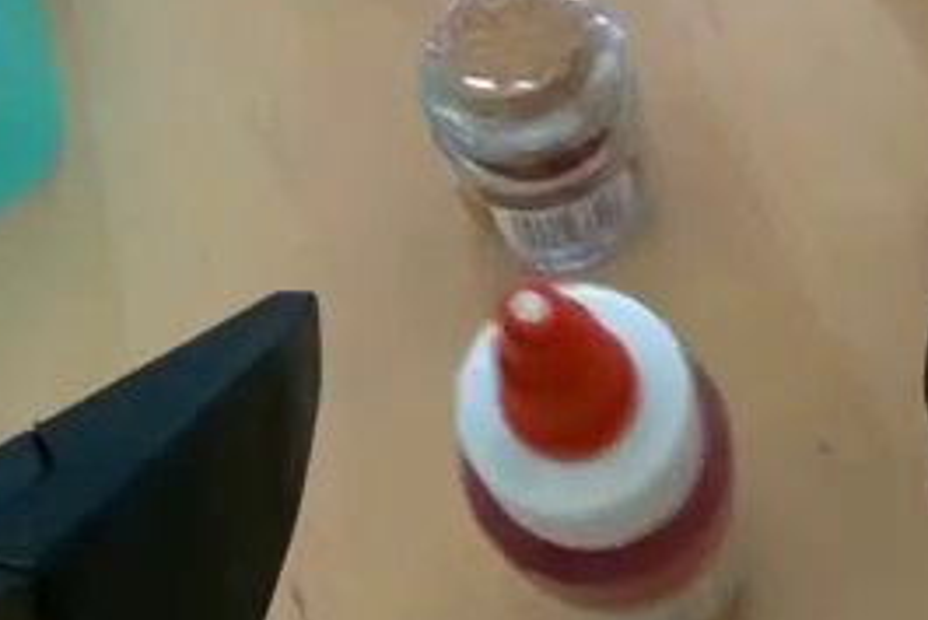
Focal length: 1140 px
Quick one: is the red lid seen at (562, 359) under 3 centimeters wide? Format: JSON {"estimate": true}
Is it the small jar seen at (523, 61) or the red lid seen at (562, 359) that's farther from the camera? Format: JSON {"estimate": "small jar"}
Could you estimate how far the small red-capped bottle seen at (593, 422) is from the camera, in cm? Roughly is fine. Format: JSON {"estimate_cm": 12}
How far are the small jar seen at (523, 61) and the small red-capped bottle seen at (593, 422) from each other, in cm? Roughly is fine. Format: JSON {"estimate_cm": 9}
